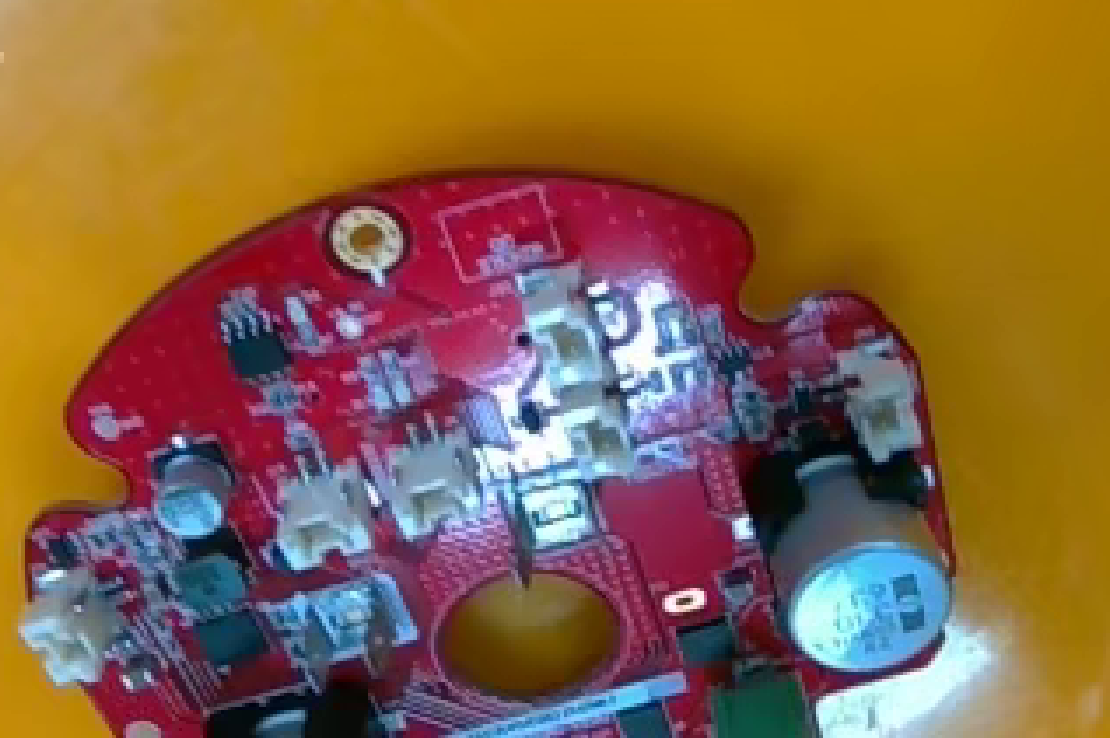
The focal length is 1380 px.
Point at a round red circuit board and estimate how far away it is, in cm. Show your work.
Position in the image: (502, 571)
Edge pixels: (24, 570), (942, 500)
Apparent size = sqrt((942 - 24)^2 + (570 - 500)^2) = 921 px
Physical size ≈ 9.3 cm
Distance from the camera = focal length * physical size / apparent size = 1380 * 9.3 / 921 = 13.9 cm
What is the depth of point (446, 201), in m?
0.124
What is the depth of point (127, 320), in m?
0.131
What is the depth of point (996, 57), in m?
0.136
